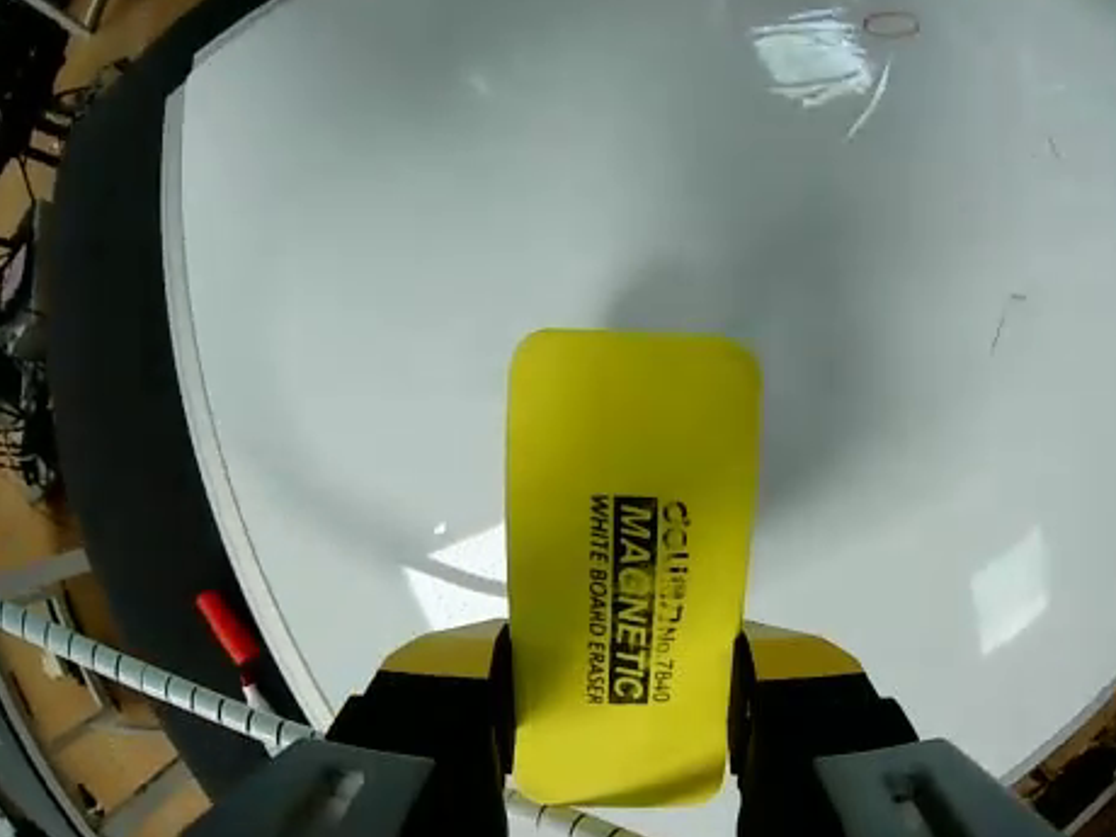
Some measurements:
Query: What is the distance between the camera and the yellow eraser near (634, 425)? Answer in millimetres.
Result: 88
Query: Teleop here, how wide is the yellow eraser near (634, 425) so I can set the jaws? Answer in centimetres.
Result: 4.3
